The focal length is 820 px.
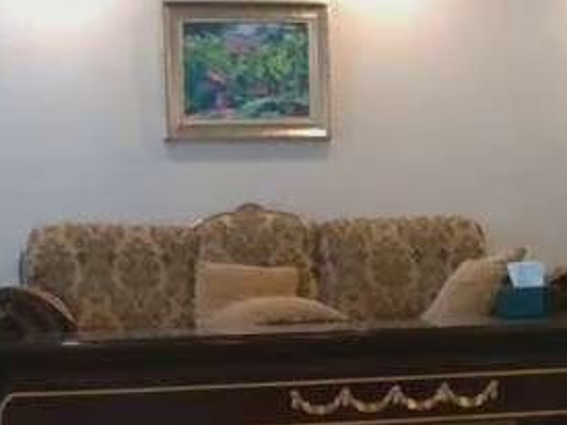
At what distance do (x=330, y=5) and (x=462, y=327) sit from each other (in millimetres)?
2785

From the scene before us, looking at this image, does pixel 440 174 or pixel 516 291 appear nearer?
pixel 516 291

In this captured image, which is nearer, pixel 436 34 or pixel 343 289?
pixel 343 289

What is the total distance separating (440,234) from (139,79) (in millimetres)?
1609

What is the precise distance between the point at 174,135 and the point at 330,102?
0.800 metres

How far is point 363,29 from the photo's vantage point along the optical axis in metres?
4.303

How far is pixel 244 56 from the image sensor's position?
163.06 inches

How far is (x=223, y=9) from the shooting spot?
13.605 feet

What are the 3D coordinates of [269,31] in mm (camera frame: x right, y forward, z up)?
(-84, 4182, 873)

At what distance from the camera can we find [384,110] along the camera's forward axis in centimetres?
426.9

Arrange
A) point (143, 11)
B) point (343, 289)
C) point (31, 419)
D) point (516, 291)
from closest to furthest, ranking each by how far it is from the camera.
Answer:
point (31, 419) < point (516, 291) < point (343, 289) < point (143, 11)

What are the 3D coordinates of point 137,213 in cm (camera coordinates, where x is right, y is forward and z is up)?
(-71.0, 393.2, -0.8)

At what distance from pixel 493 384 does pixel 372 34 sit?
2773 millimetres

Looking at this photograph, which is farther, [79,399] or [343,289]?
[343,289]

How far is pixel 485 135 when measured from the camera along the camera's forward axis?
436.6 centimetres

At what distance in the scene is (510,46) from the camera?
4459mm

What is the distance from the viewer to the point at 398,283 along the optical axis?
3767 mm

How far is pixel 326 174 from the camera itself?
416.1 cm

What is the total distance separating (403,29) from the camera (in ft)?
14.260

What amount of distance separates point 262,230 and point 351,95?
0.910 metres

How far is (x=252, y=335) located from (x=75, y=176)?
2434 millimetres

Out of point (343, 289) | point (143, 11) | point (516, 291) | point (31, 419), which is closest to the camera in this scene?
point (31, 419)

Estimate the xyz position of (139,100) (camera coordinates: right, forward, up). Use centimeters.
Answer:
(-70.6, 401.1, 53.8)
